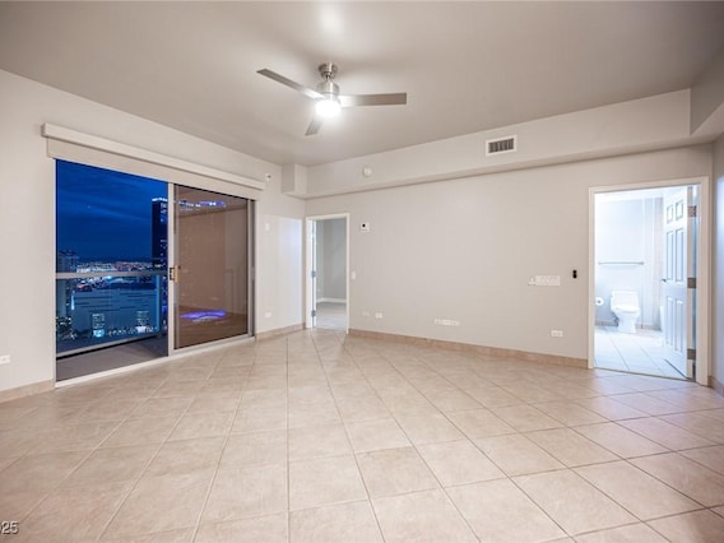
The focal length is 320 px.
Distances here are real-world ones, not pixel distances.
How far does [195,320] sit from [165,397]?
1708 mm

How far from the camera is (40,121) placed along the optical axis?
9.85 ft

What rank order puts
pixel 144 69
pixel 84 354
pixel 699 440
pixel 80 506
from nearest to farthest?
pixel 80 506
pixel 699 440
pixel 144 69
pixel 84 354

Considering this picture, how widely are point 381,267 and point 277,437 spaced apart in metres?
3.57

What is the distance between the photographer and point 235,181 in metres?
4.78

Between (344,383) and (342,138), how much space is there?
10.5ft

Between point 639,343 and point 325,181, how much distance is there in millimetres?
5769

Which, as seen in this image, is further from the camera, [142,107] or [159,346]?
[159,346]

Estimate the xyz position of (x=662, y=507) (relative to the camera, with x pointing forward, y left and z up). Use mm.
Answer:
(1695, -1550, -1223)

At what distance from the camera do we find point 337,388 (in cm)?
328

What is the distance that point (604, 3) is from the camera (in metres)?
2.14

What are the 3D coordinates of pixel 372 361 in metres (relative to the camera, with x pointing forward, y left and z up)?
(4.22, -0.14, -1.18)

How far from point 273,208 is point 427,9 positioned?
404 cm

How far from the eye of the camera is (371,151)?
497 cm

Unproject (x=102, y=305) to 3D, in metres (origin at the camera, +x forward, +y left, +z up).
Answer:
(4.92, 4.07, -0.53)

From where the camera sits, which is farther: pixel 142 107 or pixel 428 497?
pixel 142 107

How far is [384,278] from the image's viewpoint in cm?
549

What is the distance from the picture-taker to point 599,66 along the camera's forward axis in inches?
112

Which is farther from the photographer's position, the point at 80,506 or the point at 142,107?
the point at 142,107

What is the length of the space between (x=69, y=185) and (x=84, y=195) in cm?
93

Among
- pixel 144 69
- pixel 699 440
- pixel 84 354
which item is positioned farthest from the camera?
pixel 84 354

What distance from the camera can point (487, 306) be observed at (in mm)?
4581

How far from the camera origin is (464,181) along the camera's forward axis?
15.5ft
